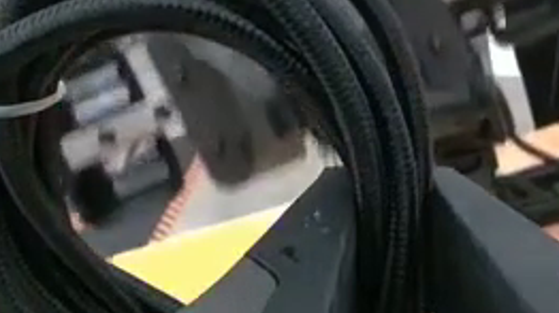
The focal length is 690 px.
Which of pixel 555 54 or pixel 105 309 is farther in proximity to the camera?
pixel 555 54

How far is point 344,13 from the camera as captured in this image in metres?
0.090

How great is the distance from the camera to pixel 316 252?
0.077 meters

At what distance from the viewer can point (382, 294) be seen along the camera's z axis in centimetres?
9.4

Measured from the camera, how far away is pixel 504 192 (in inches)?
23.01

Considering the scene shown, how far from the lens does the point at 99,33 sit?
0.093m

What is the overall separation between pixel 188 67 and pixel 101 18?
0.343ft

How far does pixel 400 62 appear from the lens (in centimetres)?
9.4

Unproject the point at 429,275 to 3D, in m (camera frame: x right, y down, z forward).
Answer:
(0.021, 0.016, 0.097)

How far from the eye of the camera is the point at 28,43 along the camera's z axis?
3.63 inches

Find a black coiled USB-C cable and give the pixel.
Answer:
(212, 64)

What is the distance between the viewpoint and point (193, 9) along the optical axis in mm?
90

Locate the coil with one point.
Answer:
[382, 160]

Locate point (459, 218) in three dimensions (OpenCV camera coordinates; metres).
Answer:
(0.023, 0.008, 0.086)

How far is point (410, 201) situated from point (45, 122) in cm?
5.4
